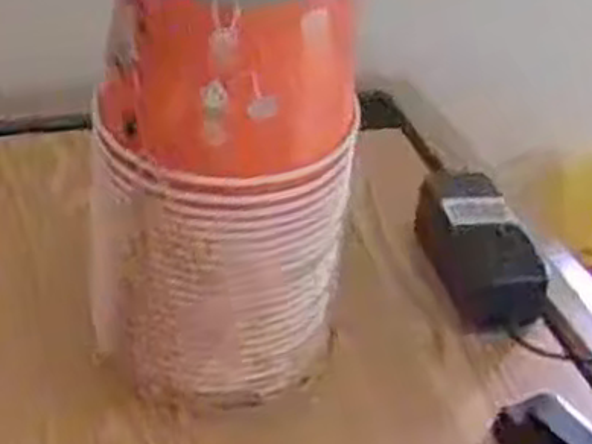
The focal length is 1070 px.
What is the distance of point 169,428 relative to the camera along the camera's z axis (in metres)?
0.69

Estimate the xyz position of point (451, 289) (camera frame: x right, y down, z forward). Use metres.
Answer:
(0.113, 0.050, 0.824)

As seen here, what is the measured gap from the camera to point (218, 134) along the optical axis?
1.918 feet

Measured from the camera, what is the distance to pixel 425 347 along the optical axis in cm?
76.3

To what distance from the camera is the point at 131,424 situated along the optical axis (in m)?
0.68

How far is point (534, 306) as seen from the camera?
2.601 ft

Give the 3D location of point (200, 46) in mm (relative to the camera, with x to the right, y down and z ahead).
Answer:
(-52, -94, 566)

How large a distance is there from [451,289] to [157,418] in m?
0.26

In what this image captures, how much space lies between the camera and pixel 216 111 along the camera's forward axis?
57.8 centimetres

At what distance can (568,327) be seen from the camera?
0.81m

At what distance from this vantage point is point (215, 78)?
22.47 inches

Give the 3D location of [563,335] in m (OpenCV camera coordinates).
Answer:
(0.190, 0.081, 0.806)

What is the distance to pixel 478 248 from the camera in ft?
2.67

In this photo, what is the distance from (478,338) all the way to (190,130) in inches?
11.40

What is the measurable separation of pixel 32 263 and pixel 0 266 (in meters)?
0.03

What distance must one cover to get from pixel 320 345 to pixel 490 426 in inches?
4.73
